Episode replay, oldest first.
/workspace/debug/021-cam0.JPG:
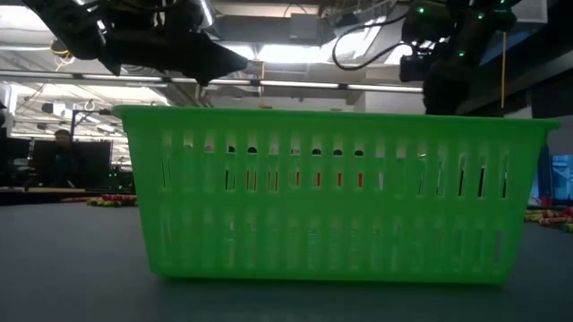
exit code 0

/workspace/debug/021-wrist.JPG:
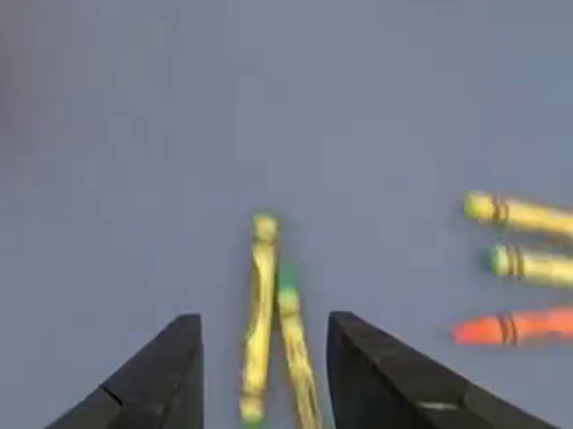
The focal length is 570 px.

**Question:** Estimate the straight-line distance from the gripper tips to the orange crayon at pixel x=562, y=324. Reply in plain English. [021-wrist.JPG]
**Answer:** The orange crayon at pixel x=562, y=324 lies roughly 0.183m from the fingertips.

